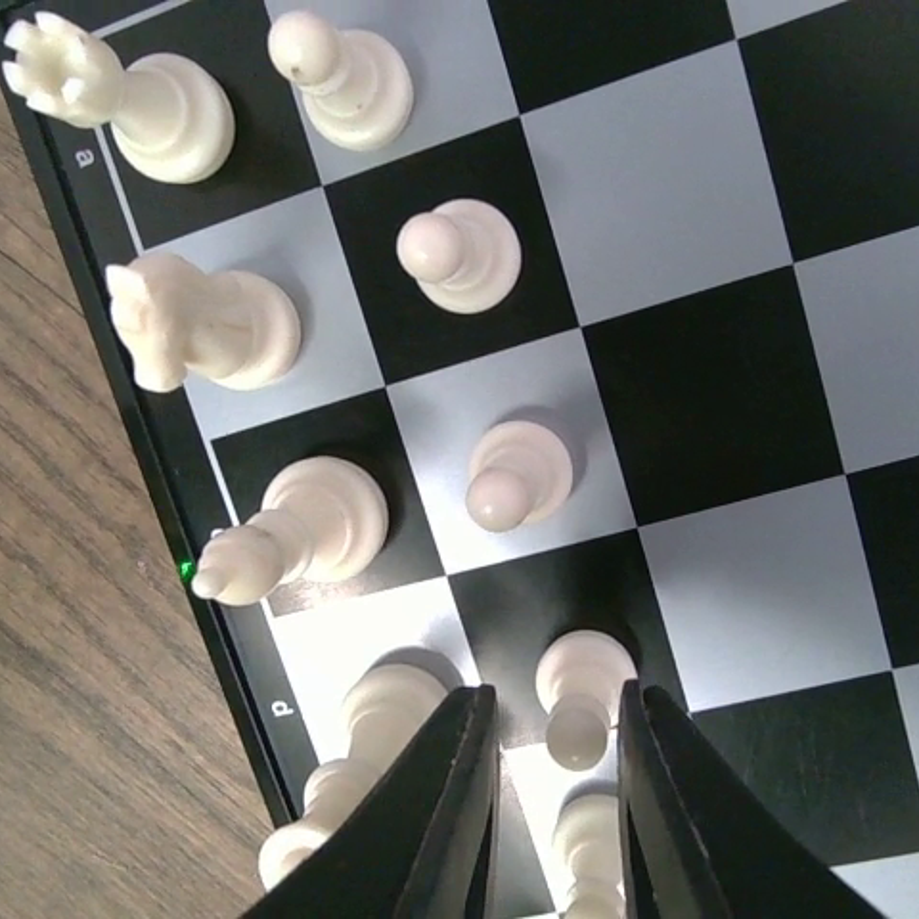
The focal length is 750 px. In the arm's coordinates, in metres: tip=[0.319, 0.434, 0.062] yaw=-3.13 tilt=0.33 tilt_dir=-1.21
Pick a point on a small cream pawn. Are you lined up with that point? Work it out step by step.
Small cream pawn: at (582, 671)
Going straight down, the gripper lands at: (558, 719)
Error right in the image ≈ 0.002 m
Error up in the image ≈ 0.001 m
Image right, in the arm's axes = (cos(yaw), sin(yaw)) = (cos(-3.13), sin(-3.13)) = (-1.000, -0.012)
Image up, in the arm's axes = (-sin(yaw), cos(yaw)) = (0.012, -1.000)
Move = error right × image right + error up × image up = 0.002 × (-1.000, -0.012) + 0.001 × (0.012, -1.000) = (-0.002, -0.001) m
Target = tip + move = (0.319, 0.434) + (-0.002, -0.001) = (0.317, 0.433) m
Distance to move = √((-0.002)² + (-0.001)²) = 0.002 m
Lined up (within 0.02 m)? 0.002 < 0.02, so yes
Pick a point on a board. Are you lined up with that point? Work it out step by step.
Board: at (829, 316)
Going straight down, the gripper lands at: (558, 719)
Error right in the image ≈ 0.037 m
Error up in the image ≈ 0.054 m
Image right, in the arm's axes = (cos(yaw), sin(yaw)) = (cos(-3.13), sin(-3.13)) = (-1.000, -0.012)
Image up, in the arm's axes = (-sin(yaw), cos(yaw)) = (0.012, -1.000)
Move = error right × image right + error up × image up = 0.037 × (-1.000, -0.012) + 0.054 × (0.012, -1.000) = (-0.036, -0.054) m
Target = tip + move = (0.319, 0.434) + (-0.036, -0.054) = (0.283, 0.380) m
Distance to move = √((-0.036)² + (-0.054)²) = 0.065 m
Lined up (within 0.02 m)? 0.065 ≥ 0.02, so no
